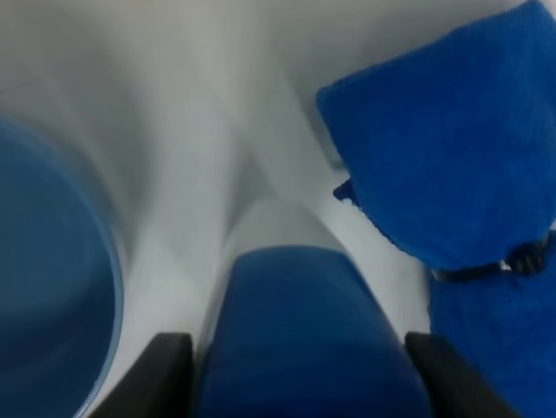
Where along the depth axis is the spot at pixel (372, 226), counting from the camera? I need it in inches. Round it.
10
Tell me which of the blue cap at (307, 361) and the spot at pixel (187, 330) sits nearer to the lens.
blue cap at (307, 361)
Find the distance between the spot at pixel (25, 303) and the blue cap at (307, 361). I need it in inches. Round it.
7
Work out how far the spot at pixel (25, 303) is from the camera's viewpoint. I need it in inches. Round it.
10
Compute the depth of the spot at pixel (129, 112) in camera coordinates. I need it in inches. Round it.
10
